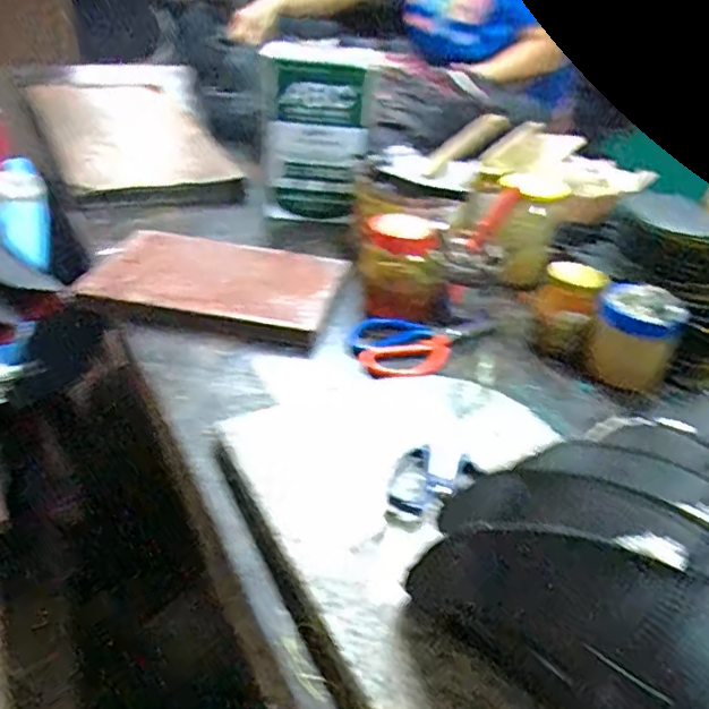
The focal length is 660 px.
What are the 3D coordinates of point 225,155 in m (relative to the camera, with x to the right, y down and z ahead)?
(-0.241, -0.372, 1.230)

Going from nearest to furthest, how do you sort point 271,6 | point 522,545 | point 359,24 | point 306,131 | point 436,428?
point 522,545 < point 436,428 < point 306,131 < point 271,6 < point 359,24

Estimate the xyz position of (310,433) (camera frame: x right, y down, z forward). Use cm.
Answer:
(-3.8, 6.8, 56.5)

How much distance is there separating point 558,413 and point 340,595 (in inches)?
12.03

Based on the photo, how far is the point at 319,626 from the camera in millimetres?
416

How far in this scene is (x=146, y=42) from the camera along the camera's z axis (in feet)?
8.071

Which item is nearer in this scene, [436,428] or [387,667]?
[387,667]

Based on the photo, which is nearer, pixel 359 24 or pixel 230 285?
pixel 230 285

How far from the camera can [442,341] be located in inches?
28.25

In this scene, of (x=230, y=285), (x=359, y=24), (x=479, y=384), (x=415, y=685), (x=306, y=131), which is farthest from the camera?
(x=359, y=24)

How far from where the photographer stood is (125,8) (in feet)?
7.475

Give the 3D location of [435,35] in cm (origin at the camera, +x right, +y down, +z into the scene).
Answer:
(17.9, -70.6, 145.4)

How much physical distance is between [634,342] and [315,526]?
38.6cm

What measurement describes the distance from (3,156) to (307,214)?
50.8cm

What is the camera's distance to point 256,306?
28.88 inches

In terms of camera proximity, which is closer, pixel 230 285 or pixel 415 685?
pixel 415 685

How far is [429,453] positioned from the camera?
0.540 meters

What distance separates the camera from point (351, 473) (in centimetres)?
52.4

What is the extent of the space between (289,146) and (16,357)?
46.0 cm

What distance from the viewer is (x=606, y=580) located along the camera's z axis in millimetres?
309

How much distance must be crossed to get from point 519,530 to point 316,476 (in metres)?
0.205

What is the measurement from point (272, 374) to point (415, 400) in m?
0.151

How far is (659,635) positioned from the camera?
0.281 metres
